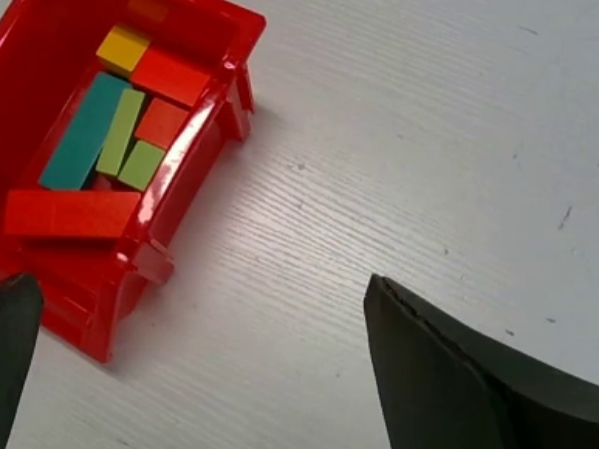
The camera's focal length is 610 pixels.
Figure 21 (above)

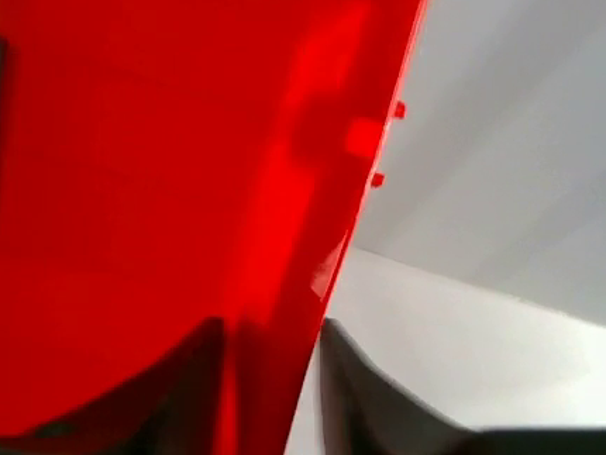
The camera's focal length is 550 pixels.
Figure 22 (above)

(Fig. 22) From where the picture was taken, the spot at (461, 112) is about 0.542 m away.
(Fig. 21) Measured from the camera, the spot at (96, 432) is 0.312 m away.
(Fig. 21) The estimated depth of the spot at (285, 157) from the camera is 0.346 m.
